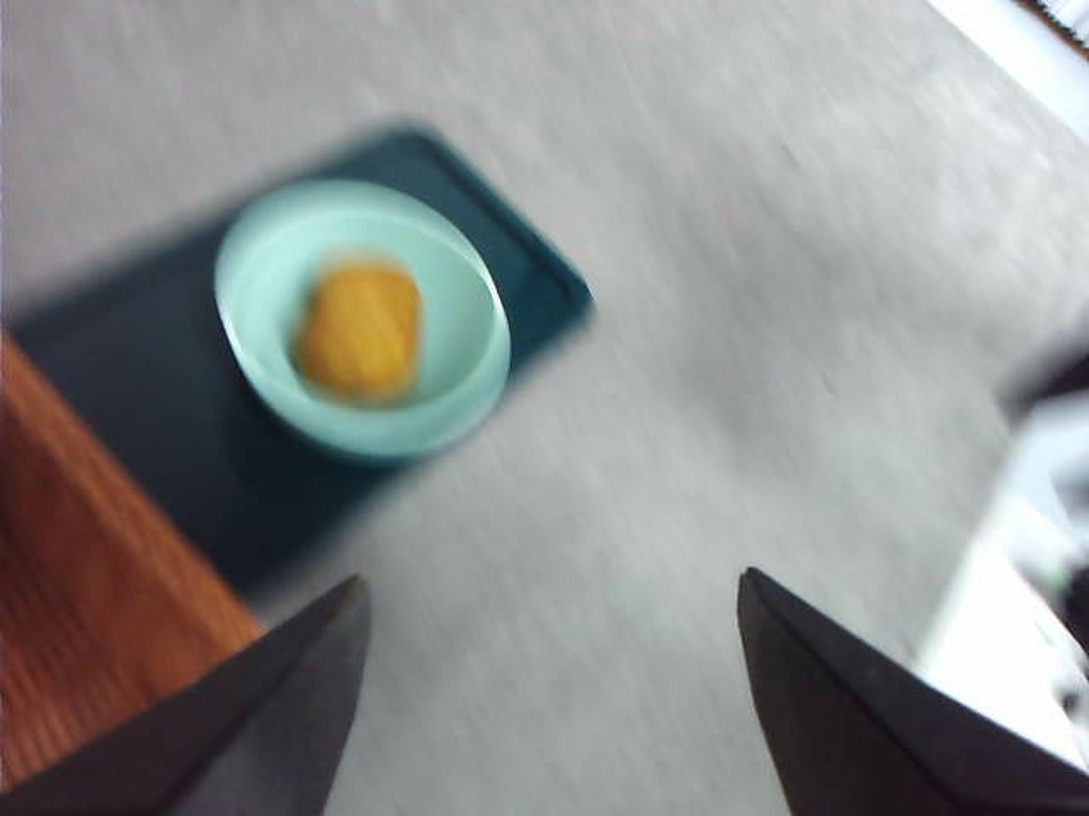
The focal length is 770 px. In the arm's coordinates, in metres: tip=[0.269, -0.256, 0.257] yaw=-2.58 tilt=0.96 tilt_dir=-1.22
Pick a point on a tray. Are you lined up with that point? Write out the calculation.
Tray: pixel (530, 274)
Going straight down, the gripper lands at: (397, 787)
Error right in the picture: about 0.045 m
Error up in the picture: about 0.272 m
Picture right, in the arm's axes = (cos(yaw), sin(yaw)) = (cos(-2.58), sin(-2.58)) = (-0.846, -0.533)
Picture up, in the arm's axes = (-sin(yaw), cos(yaw)) = (0.533, -0.846)
Move = error right * picture right + error up * picture up = 0.045 * (-0.846, -0.533) + 0.272 * (0.533, -0.846) = (0.107, -0.254) m
Goal = tip + move = (0.269, -0.256) + (0.107, -0.254) = (0.376, -0.510) m
Length of the move = sqrt(0.107^2 + (-0.254)^2) = 0.276 m
Lined up (within 0.02 m)? 0.276 >= 0.02, so no
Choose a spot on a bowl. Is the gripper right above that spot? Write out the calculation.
Bowl: pixel (257, 340)
Going straight down, the gripper lands at: (397, 787)
Error right in the picture: about -0.086 m
Error up in the picture: about 0.173 m
Picture right, in the arm's axes = (cos(yaw), sin(yaw)) = (cos(-2.58), sin(-2.58)) = (-0.846, -0.533)
Picture up, in the arm's axes = (-sin(yaw), cos(yaw)) = (0.533, -0.846)
Move = error right * picture right + error up * picture up = -0.086 * (-0.846, -0.533) + 0.173 * (0.533, -0.846) = (0.165, -0.101) m
Goal = tip + move = (0.269, -0.256) + (0.165, -0.101) = (0.434, -0.357) m
Length of the move = sqrt(0.165^2 + (-0.101)^2) = 0.193 m
Lined up (within 0.02 m)? 0.193 >= 0.02, so no
